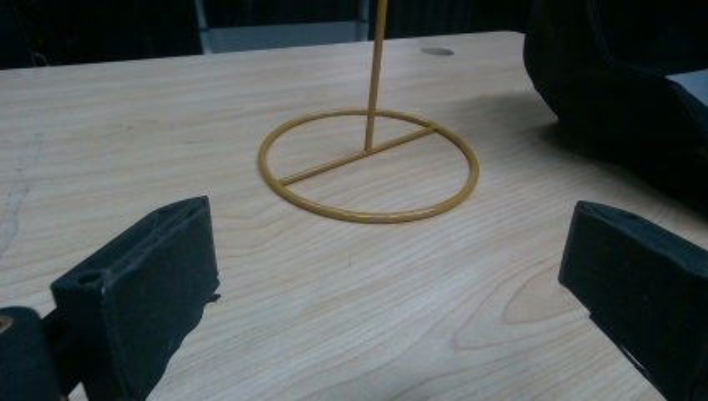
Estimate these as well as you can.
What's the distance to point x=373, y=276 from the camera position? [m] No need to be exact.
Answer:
0.18
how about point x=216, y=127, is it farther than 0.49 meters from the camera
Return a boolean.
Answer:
False
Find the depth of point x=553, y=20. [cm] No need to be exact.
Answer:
24
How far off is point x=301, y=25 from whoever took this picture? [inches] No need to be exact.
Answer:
67
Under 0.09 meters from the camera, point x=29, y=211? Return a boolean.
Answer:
False
